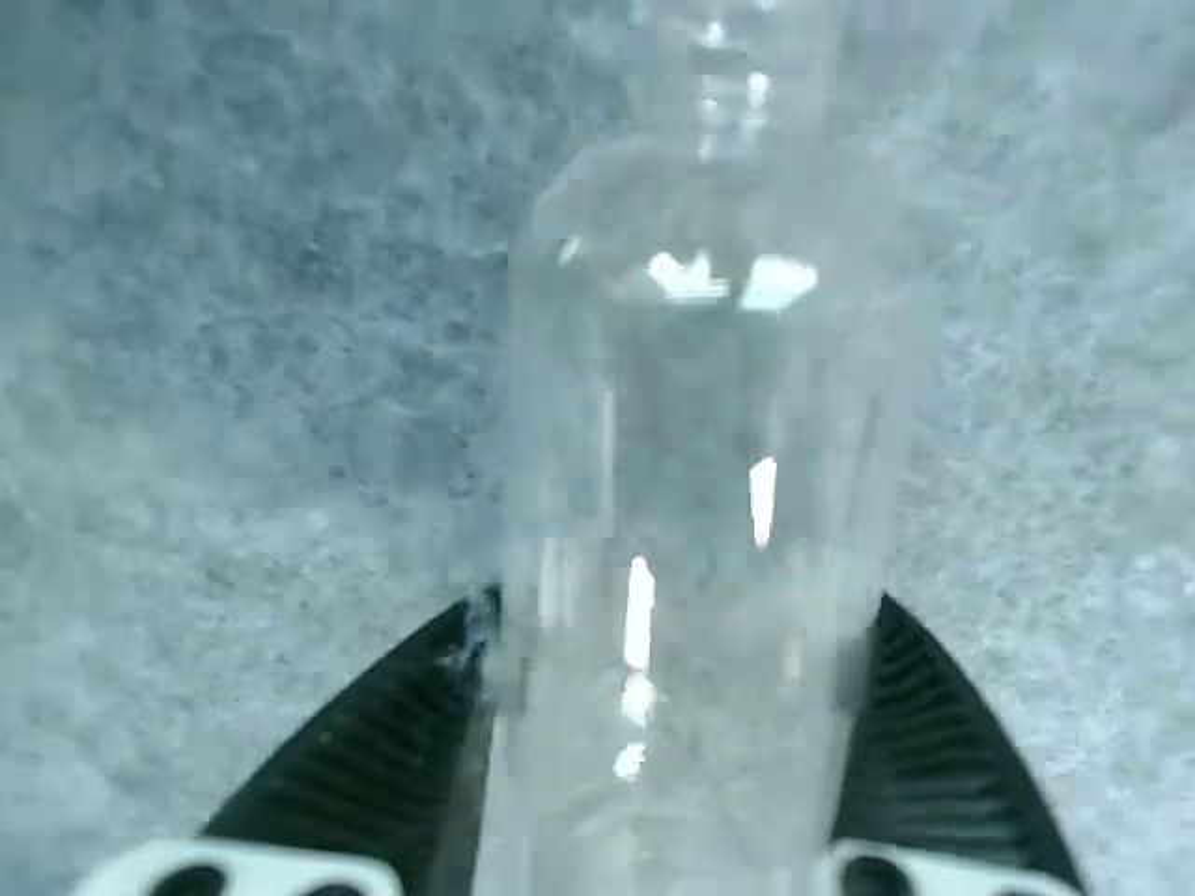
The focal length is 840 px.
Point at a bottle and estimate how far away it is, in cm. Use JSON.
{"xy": [719, 327], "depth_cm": 10.6}
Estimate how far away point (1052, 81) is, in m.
0.10
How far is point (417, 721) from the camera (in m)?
0.10
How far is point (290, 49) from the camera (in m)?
0.10
